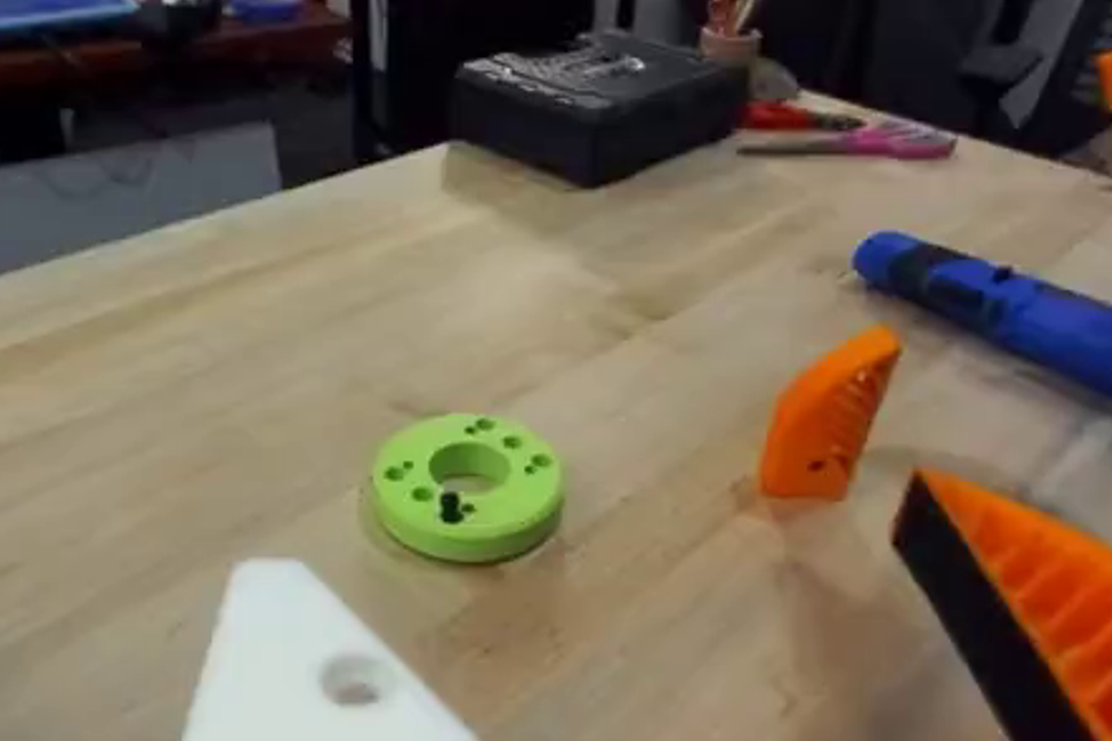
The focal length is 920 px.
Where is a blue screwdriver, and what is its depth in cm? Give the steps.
Position in the image: (1030, 316)
Edges: (1015, 355), (1042, 281)
Span in the image = sqrt((1042 - 1015)^2 + (355 - 281)^2) = 79 px
Real span: about 4.6 cm
Depth = focal length * real span / span in the image = 920 * 4.6 / 79 = 53.6 cm
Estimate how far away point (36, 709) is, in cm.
33.9
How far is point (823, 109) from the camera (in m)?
0.922
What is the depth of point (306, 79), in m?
3.520
